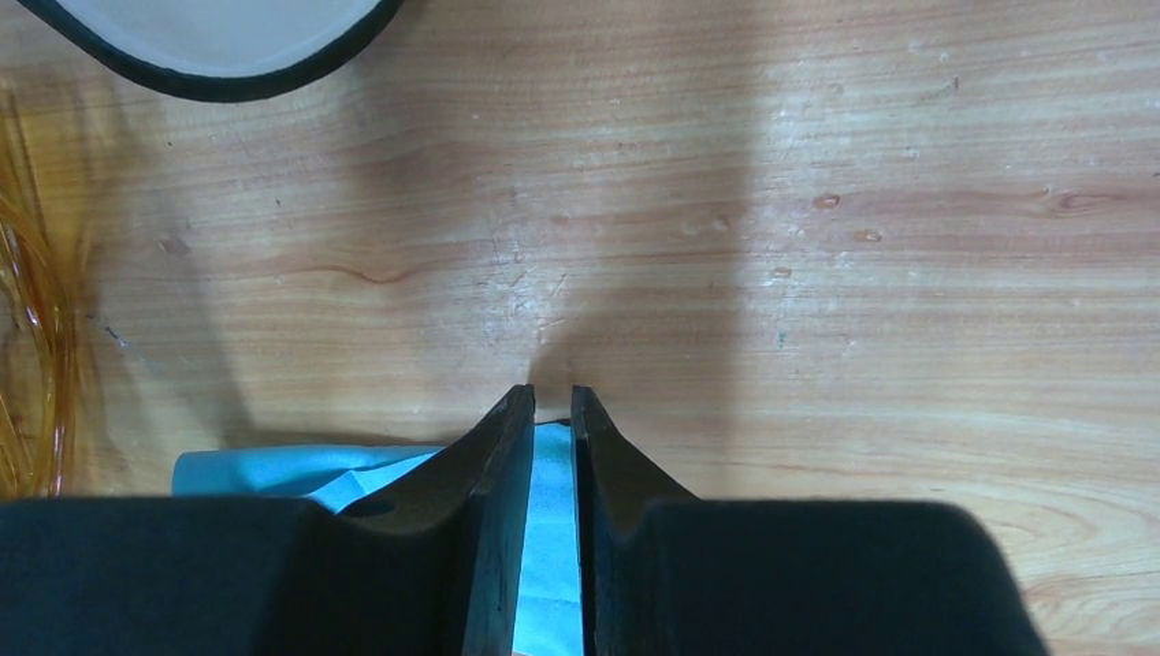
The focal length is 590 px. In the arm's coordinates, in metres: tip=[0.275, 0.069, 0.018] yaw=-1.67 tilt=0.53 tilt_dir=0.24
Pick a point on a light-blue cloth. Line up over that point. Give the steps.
Light-blue cloth: pixel (331, 474)
Spot straight below the gripper: (554, 394)
Error right in the picture ≈ -0.064 m
Error up in the picture ≈ -0.030 m
Picture right, in the arm's axes = (cos(yaw), sin(yaw)) = (cos(-1.67), sin(-1.67)) = (-0.099, -0.995)
Picture up, in the arm's axes = (-sin(yaw), cos(yaw)) = (0.995, -0.099)
Move = error right × picture right + error up × picture up = -0.064 × (-0.099, -0.995) + (-0.030) × (0.995, -0.099) = (-0.024, 0.067) m
Target = tip + move = (0.275, 0.069) + (-0.024, 0.067) = (0.251, 0.136) m
Distance to move = √((-0.024)² + 0.067²) = 0.071 m
Lined up before the move (within 0.02 m)? 0.071 ≥ 0.02, so no
